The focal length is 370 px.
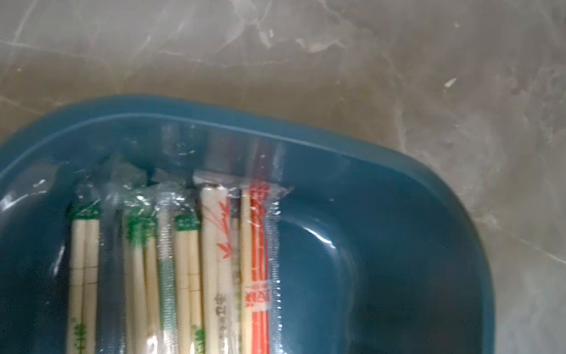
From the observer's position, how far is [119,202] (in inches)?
5.08

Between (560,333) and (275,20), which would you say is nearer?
(275,20)

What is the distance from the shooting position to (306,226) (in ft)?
0.564

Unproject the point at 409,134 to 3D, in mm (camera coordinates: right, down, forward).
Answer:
(63, -19, 211)

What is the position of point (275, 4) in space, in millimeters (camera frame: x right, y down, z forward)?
(-6, -74, 186)

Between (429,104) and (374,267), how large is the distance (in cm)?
9.6

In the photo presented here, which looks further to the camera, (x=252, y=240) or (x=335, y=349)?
(x=335, y=349)

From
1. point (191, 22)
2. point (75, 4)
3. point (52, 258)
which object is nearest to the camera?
point (52, 258)

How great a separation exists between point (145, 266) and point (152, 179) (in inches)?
1.21

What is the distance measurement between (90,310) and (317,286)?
0.101m

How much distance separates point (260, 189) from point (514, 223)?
0.165 meters

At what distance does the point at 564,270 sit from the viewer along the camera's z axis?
0.821 ft

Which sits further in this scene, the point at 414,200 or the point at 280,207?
the point at 280,207

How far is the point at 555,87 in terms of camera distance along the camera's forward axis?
26.4 cm

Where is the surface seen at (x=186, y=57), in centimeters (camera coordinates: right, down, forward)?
(-4.3, -4.8, 16.3)

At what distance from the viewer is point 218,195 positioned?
0.465ft

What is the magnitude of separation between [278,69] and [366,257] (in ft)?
0.297

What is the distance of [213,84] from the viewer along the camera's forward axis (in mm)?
167

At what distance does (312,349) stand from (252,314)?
4.2 cm

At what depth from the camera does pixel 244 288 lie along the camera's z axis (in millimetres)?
144

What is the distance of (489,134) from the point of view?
236mm

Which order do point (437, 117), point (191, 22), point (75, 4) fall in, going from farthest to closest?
point (437, 117)
point (191, 22)
point (75, 4)

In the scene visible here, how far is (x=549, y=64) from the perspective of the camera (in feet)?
0.869
